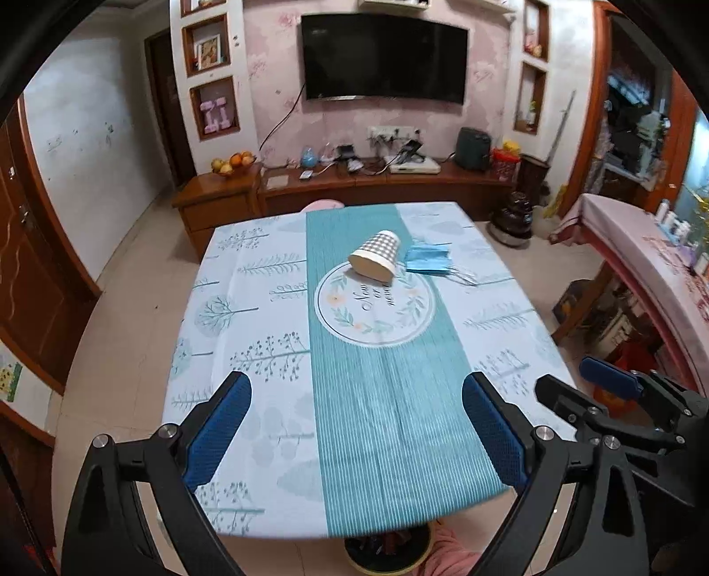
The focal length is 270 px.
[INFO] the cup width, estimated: 7 cm
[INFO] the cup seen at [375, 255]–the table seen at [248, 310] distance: 24 cm
